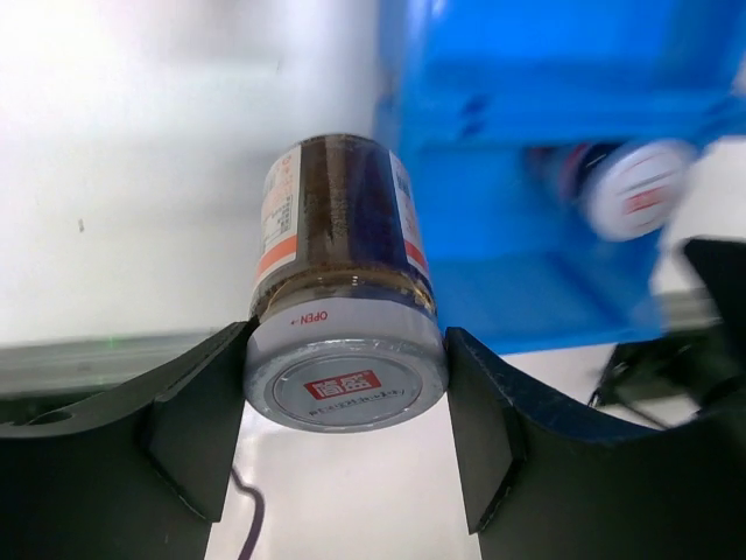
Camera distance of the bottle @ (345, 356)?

Close to 12 cm.

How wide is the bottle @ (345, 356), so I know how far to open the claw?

I'd estimate 5 cm.

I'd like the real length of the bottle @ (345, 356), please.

Best guess, 11 cm.

